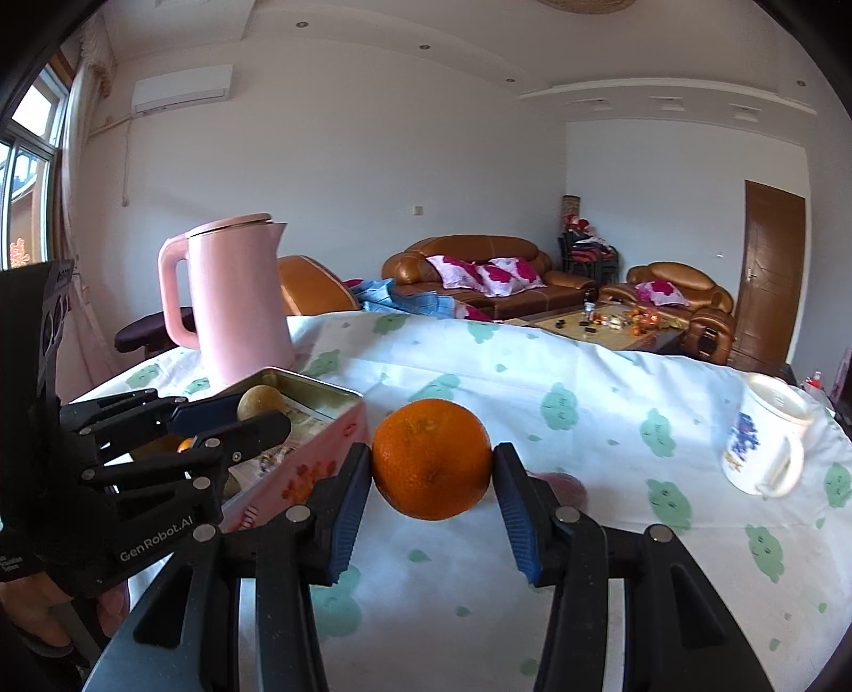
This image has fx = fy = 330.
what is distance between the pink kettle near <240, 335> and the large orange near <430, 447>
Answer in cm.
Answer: 36.1
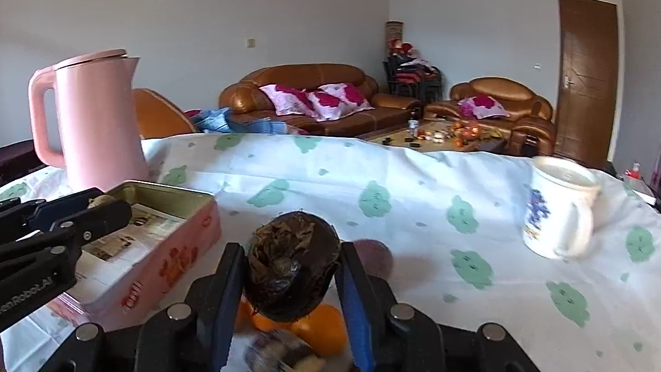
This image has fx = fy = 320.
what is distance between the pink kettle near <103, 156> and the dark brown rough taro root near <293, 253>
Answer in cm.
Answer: 41.8
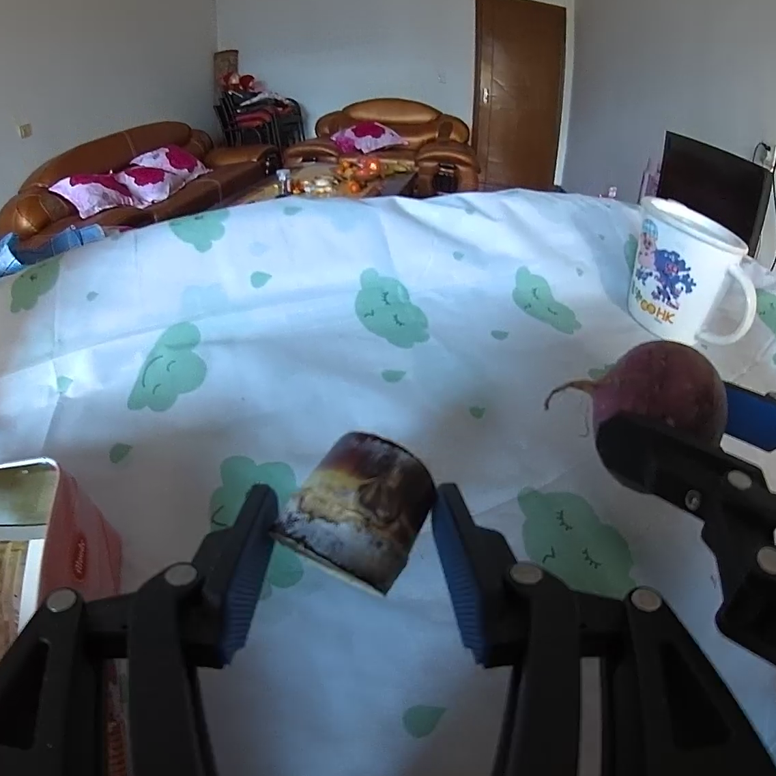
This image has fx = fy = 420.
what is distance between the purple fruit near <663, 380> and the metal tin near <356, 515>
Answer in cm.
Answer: 9.8
